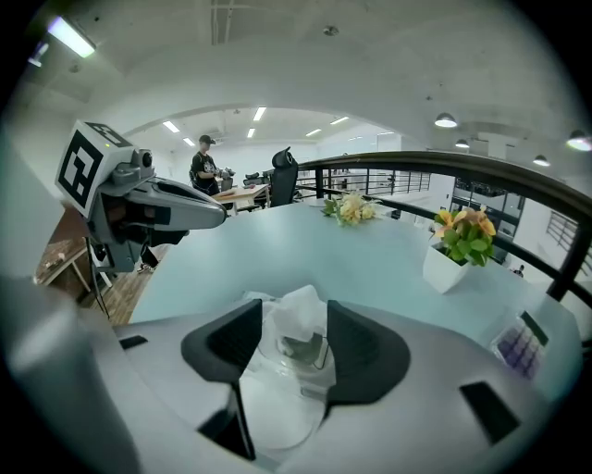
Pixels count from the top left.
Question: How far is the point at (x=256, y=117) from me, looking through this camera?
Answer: 343.3 centimetres

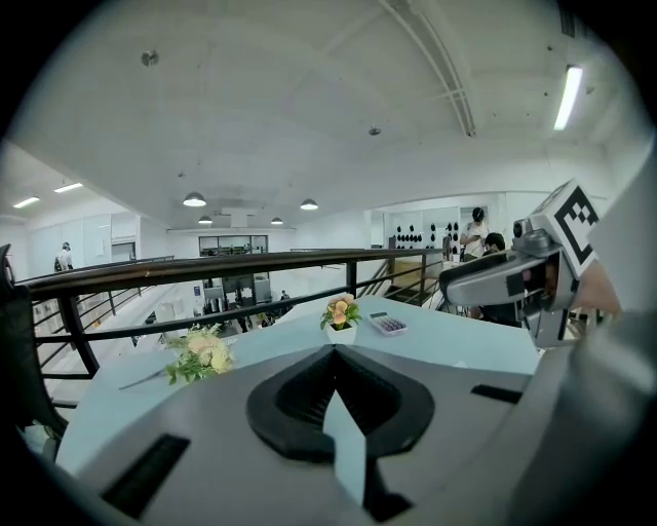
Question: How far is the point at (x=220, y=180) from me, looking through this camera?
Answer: 339.6 centimetres

